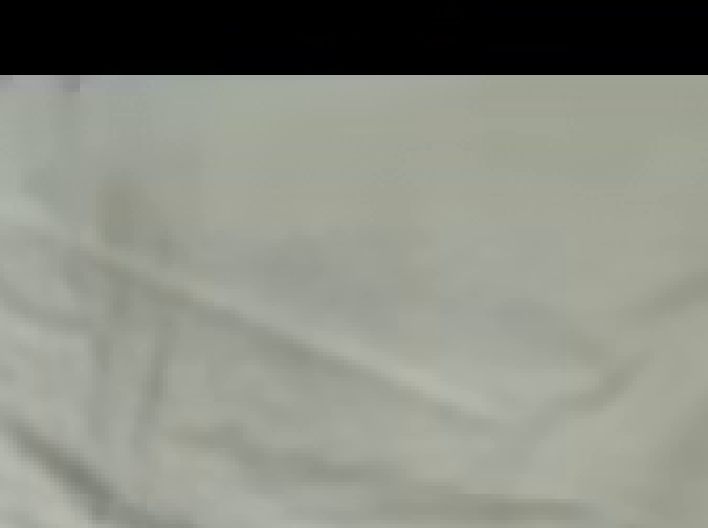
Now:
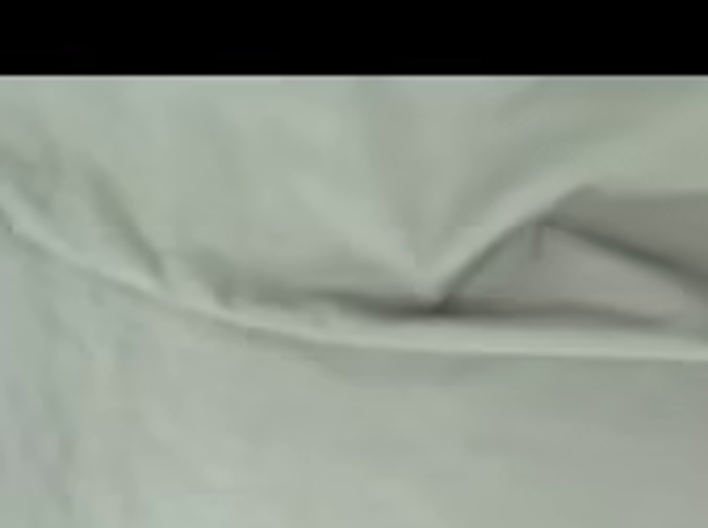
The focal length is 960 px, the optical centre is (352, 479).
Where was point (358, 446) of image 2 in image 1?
out of view
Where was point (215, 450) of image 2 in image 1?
out of view
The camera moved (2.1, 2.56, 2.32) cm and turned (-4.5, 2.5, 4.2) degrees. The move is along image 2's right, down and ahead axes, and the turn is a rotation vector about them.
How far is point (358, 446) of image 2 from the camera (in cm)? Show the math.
In image 1: out of view, so can't triangulate
Depth: about 34.4 cm
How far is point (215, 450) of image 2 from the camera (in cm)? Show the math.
In image 1: out of view, so can't triangulate
Depth: about 36.8 cm
